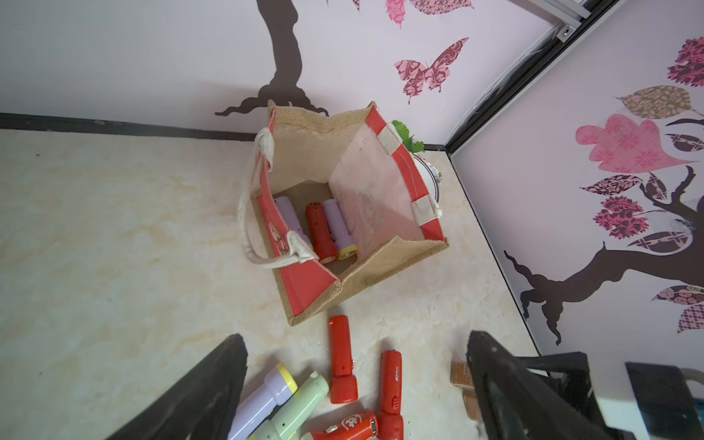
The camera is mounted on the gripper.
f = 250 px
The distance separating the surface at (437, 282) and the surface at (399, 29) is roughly 0.538 m.
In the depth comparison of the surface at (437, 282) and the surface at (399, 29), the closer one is the surface at (399, 29).
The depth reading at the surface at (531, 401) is 0.068 m.
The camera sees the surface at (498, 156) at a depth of 0.798 m.
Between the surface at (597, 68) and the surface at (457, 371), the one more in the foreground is the surface at (457, 371).
